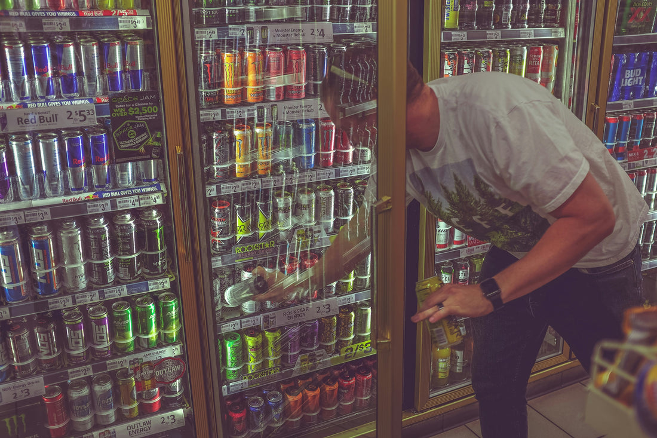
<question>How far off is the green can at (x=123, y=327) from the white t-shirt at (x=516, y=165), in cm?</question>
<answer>130.6 centimetres.</answer>
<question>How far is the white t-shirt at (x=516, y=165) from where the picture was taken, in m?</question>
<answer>1.752 metres.</answer>
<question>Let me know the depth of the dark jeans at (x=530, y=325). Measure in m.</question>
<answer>2.143 metres.</answer>
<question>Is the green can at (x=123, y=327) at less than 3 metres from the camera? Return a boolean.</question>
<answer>True</answer>
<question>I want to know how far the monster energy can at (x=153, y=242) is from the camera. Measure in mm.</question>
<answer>2426 millimetres.</answer>
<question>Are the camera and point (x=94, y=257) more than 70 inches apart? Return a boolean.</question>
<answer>True</answer>
